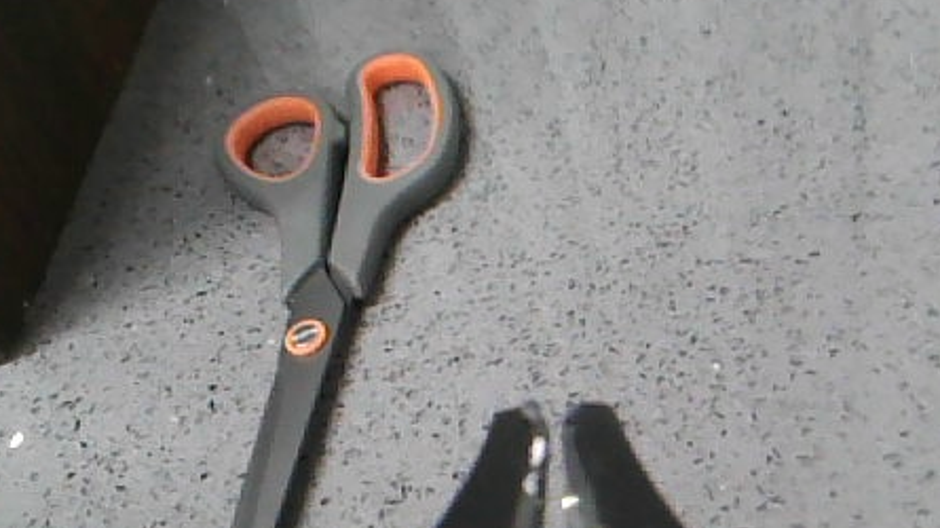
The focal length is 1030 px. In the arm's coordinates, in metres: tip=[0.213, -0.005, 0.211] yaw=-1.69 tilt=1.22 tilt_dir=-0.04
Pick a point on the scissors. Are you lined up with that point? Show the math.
Scissors: at (339, 269)
Where the gripper would land if it went straight down: below the picture
Gap right in the picture ≈ -0.075 m
Gap up in the picture ≈ 0.131 m
Picture right, in the arm's axes = (cos(yaw), sin(yaw)) = (cos(-1.69), sin(-1.69)) = (-0.119, -0.993)
Picture up, in the arm's axes = (-sin(yaw), cos(yaw)) = (0.993, -0.119)
Move = gap right * picture right + gap up * picture up = -0.075 * (-0.119, -0.993) + 0.131 * (0.993, -0.119) = (0.139, 0.059) m
New position = tip + move = (0.213, -0.005) + (0.139, 0.059) = (0.352, 0.054) m
Length of the move = sqrt(0.139^2 + 0.059^2) = 0.151 m
Lined up (within 0.02 m)? 0.151 >= 0.02, so no
